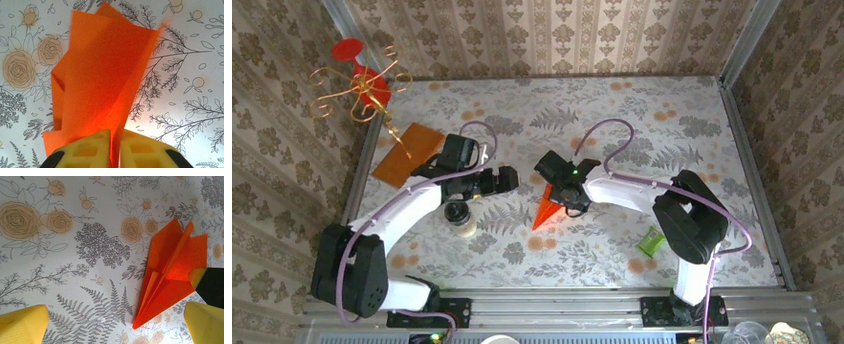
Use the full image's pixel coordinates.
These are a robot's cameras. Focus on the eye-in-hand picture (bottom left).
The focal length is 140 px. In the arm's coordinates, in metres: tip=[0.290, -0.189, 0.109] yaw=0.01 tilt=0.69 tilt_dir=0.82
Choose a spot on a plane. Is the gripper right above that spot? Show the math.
Plane: at (171, 274)
Going straight down, the gripper lands at: (79, 288)
Offset right in the image ≈ 0.161 m
Offset up in the image ≈ 0.011 m
Image right, in the arm's axes = (cos(yaw), sin(yaw)) = (cos(0.01), sin(0.01)) = (1.000, 0.010)
Image up, in the arm's axes = (-sin(yaw), cos(yaw)) = (-0.010, 1.000)
Move = offset right * image right + offset up * image up = 0.161 * (1.000, 0.010) + 0.011 * (-0.010, 1.000) = (0.161, 0.013) m
Target = tip + move = (0.290, -0.189) + (0.161, 0.013) = (0.451, -0.176) m
Distance to move = sqrt(0.161^2 + 0.013^2) = 0.162 m
Lined up (within 0.02 m)? 0.162 >= 0.02, so no
